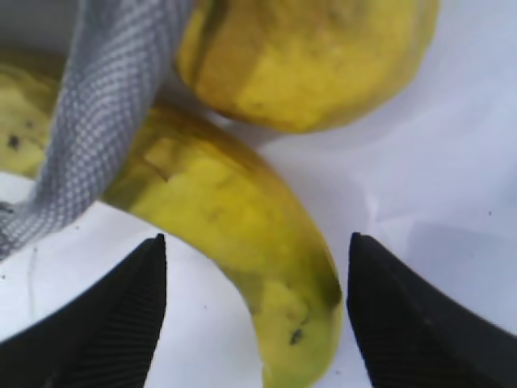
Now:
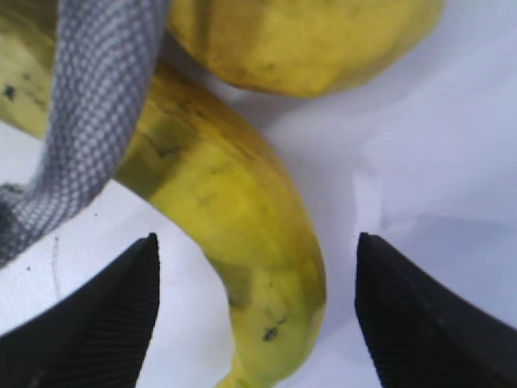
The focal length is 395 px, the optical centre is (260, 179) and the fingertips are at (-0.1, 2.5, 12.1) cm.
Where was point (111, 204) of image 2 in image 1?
[95, 220]
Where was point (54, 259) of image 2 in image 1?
[31, 269]
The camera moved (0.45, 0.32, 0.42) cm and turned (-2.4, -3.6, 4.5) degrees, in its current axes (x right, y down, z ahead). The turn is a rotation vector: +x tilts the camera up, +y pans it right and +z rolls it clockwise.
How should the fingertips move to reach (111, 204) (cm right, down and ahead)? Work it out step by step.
Match in image 1: (95, 220)
Lens distortion: small
Corrected for the turn = (95, 220) rotated by (2.4, 3.6, -4.5) degrees = (127, 214)
Shift in x = 127 − 111 = 16 px
Pixels from centre = 127 − 260 = -133 px
Depth = (focal length × move right − pixels from centre × move ahead) / shift = (395 × 0.45 − (-133) × 0.42) / 16 = (177.75 − (-55.86)) / 16 = 233.61 / 16 = 14.6 cm
Right of the camera = (x − centre x) × depth / focal length = (111 − 260) × 14.6 / 395 = -5.5 cm
Down from the camera = (y − centre y) × depth / focal length = (204 − 179) × 14.6 / 395 = 0.9 cm
Offset = (right, down, depth) − fingertips = (-5.5, 0.9, 14.6) − (-0.1, 2.5, 12.1) = (-5.4, -1.6, 2.5) cm
Would closing now pinch that exact spot? no
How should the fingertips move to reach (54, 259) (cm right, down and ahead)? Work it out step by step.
Match in image 1: (31, 269)
Lens distortion: small
Corrected for the turn = (31, 269) rotated by (2.4, 3.6, -4.5) degrees = (72, 265)
Shift in x = 72 − 54 = 18 px
Pixels from centre = 72 − 260 = -188 px
Depth = (focal length × move right − pixels from centre × move ahead) / shift = (395 × 0.45 − (-188) × 0.42) / 18 = (177.75 − (-78.96)) / 18 = 256.71 / 18 = 14.3 cm
Right of the camera = (x − centre x) × depth / focal length = (54 − 260) × 14.3 / 395 = -7.5 cm
Down from the camera = (y − centre y) × depth / focal length = (259 − 179) × 14.3 / 395 = 2.9 cm
Offset = (right, down, depth) − fingertips = (-7.5, 2.9, 14.3) − (-0.1, 2.5, 12.1) = (-7.4, 0.4, 2.2) cm
Would closing now pinch that exact spot? no
